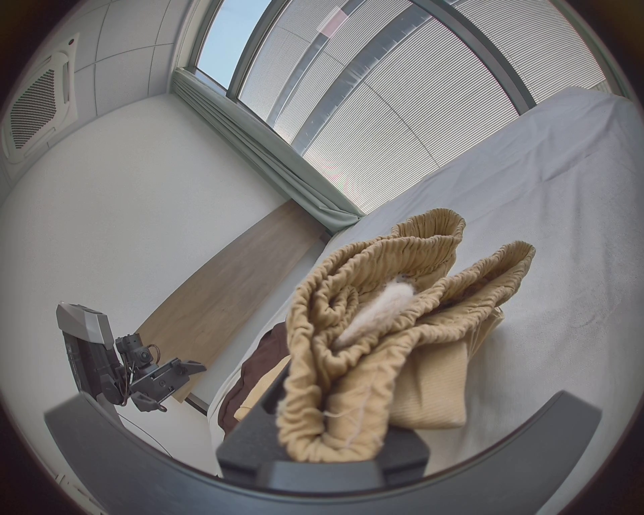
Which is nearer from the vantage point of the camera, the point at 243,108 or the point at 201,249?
the point at 201,249

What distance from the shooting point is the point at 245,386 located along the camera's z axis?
41.3 cm

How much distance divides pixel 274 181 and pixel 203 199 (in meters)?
0.542

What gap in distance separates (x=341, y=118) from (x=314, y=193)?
1.819 feet

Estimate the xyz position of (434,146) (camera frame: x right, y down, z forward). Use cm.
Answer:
(66.6, -65.8, 79.8)

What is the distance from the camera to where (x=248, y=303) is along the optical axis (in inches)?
36.17

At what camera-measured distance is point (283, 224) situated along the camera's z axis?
4.124 feet

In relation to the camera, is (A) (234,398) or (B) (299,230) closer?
(A) (234,398)

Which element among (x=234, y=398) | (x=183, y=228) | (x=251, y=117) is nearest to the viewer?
(x=234, y=398)

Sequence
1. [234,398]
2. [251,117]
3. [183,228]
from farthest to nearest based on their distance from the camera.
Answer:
1. [251,117]
2. [183,228]
3. [234,398]

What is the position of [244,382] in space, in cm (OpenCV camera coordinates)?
(-22.8, 36.9, 42.7)

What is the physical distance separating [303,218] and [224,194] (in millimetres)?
627

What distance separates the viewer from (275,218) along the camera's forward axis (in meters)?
1.243

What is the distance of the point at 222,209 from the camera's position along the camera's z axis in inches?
42.14

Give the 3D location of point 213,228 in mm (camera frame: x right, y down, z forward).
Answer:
(-682, -187, 991)

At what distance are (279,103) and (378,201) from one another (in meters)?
1.043

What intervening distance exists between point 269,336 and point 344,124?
4.023 feet

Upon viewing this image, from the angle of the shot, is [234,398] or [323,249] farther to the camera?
[323,249]

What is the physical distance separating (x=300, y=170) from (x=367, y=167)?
477mm

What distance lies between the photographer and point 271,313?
977mm

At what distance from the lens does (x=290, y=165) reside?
45.97 inches

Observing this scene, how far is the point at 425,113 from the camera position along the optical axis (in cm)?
71.0

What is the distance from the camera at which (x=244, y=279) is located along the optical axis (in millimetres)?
960
